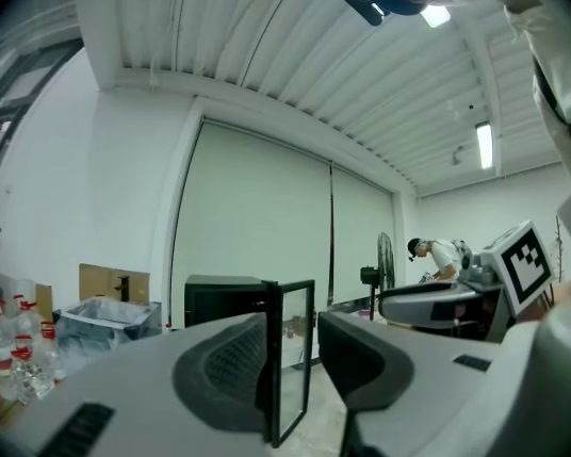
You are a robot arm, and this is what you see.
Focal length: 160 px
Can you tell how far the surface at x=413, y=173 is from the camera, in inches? Maybe 105.0in.
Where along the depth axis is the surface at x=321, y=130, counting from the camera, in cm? It's roughly 184.7cm from the lens.
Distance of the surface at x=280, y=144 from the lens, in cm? I'd estimate 181.6cm.
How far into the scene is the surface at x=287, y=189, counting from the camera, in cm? That's 176.7cm.
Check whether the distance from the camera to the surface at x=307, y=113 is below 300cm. yes
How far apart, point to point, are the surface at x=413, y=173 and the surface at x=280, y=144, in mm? approx 2799mm
